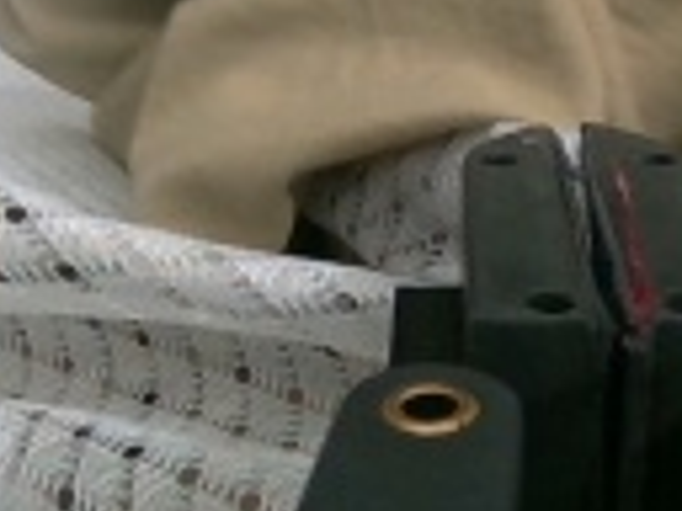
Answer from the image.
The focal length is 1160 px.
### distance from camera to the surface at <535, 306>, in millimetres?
approximately 81 mm

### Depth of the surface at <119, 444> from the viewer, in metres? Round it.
approximately 0.13 m

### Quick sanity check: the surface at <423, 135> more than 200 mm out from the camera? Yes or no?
no

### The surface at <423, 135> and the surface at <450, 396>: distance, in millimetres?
approximately 67 mm

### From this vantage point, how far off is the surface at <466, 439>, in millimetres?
approximately 69 mm

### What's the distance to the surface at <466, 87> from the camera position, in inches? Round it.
approximately 5 in

